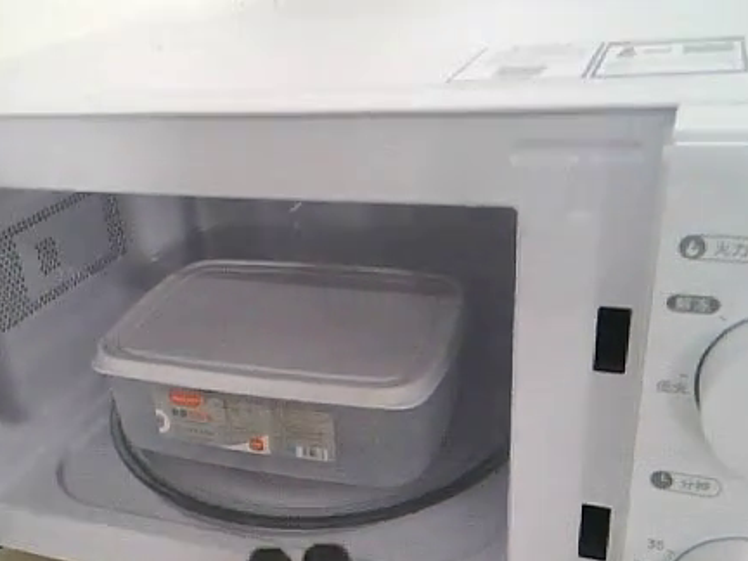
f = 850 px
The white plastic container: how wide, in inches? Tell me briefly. The white plastic container: about 7.2 inches.
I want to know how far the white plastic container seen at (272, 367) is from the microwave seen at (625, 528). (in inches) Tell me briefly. 7.2 inches
